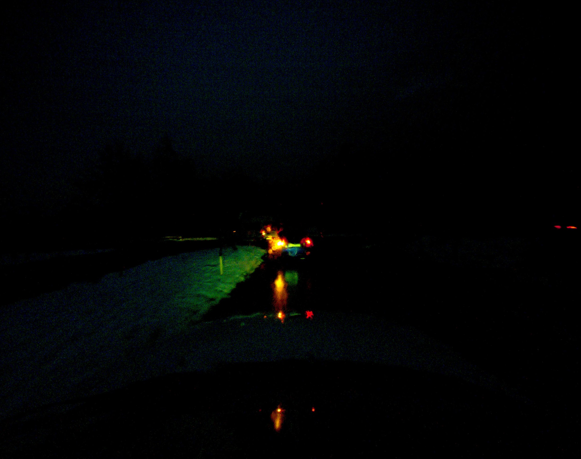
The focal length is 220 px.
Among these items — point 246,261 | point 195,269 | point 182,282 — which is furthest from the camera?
point 246,261

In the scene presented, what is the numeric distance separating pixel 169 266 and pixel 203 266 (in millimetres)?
1112

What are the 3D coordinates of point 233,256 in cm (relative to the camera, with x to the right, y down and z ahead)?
(-297, 134, 1056)

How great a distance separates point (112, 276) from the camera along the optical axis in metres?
6.33

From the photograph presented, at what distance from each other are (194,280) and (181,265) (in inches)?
97.0

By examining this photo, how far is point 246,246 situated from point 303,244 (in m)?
8.33

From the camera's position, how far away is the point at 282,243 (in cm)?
964

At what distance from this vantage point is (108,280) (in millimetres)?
5755

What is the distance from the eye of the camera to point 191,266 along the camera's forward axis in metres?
7.84

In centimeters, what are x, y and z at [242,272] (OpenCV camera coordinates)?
(-172, 145, 716)

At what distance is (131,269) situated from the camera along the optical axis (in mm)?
7418

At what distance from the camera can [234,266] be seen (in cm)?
790

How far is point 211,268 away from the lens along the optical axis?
24.7 feet

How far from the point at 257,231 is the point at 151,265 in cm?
1212

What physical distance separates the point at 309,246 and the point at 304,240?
13.5 inches

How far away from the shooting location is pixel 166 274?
6.49m

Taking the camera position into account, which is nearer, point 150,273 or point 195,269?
point 150,273

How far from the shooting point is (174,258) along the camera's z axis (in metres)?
9.69

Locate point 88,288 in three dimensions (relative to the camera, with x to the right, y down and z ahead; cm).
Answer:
(-481, 139, 508)

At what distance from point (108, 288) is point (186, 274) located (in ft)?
5.82

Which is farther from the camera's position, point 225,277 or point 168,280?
point 225,277

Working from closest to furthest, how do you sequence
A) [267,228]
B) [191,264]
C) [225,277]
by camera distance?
[225,277] < [191,264] < [267,228]

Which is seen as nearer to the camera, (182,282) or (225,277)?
(182,282)
